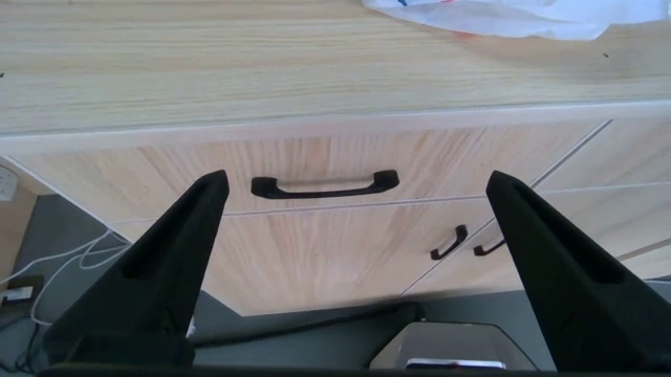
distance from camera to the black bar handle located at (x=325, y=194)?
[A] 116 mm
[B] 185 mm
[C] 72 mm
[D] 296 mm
[D] 296 mm
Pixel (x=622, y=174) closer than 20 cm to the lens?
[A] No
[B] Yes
[A] No
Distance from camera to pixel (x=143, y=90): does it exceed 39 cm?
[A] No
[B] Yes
[A] No
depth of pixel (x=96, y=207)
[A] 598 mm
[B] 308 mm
[B] 308 mm
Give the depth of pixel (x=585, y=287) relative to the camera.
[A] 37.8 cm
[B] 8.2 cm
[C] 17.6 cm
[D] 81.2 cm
[B] 8.2 cm
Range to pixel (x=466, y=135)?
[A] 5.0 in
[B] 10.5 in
[B] 10.5 in
